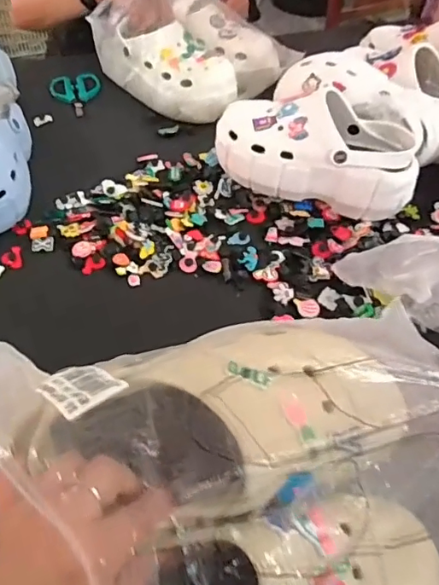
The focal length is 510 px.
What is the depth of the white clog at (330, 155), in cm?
67.0
